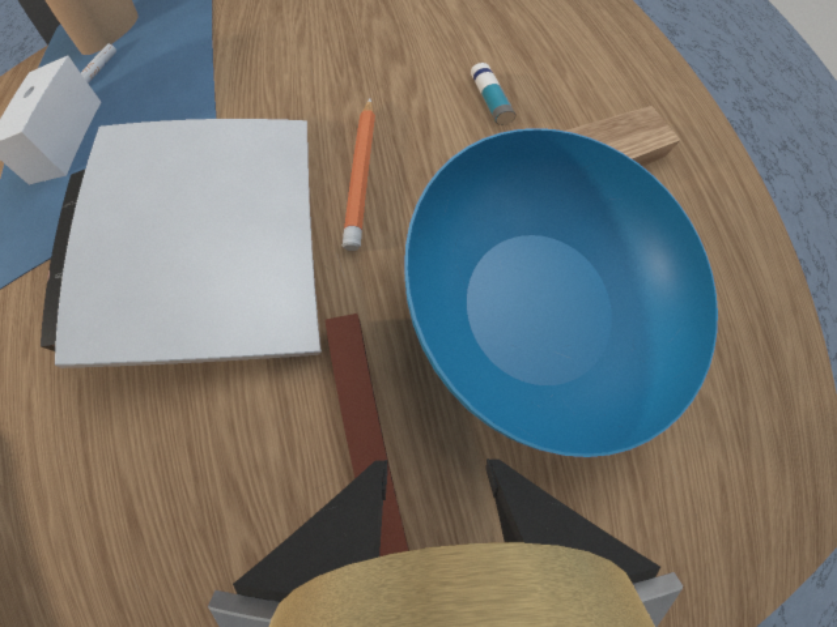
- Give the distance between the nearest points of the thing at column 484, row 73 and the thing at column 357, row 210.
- roughly 0.074 m
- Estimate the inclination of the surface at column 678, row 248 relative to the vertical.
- roughly 13°
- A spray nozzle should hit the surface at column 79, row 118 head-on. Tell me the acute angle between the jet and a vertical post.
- roughly 90°
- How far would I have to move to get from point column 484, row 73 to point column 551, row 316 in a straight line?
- roughly 0.169 m
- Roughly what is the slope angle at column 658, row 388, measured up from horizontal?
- roughly 64°
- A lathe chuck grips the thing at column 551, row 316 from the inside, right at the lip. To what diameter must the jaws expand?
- roughly 0.145 m
